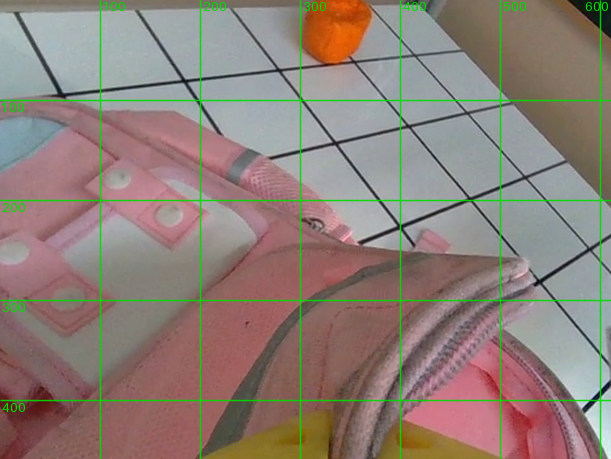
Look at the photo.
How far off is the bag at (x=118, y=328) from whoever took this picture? 21.3cm
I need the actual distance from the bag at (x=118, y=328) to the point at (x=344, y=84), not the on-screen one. 39.1cm
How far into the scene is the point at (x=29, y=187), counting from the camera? 25.2cm
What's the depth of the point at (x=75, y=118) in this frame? 29.0cm
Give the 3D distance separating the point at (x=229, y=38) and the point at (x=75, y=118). 26.0cm
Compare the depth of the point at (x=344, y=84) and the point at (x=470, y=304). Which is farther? the point at (x=344, y=84)
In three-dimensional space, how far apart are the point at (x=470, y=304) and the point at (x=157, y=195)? 20.5cm
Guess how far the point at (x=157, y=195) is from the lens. 26.1cm
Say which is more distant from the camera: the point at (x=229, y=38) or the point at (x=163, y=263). the point at (x=229, y=38)
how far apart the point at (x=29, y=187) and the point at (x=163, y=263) 7.6cm
